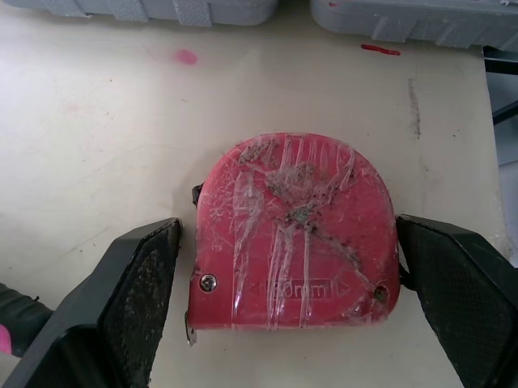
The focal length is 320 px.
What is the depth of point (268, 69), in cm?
11.6
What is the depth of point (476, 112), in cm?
11.9
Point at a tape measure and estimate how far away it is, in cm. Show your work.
Location: (295, 234)
Edges: (196, 231), (395, 229)
Size in pixels = √((395 - 196)² + (231 - 229)²) = 199 px
Physical size ≈ 5.4 cm
Distance from the camera = focal length × physical size / size in pixels = 320 × 5.4 / 199 = 8.7 cm
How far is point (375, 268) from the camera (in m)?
0.082
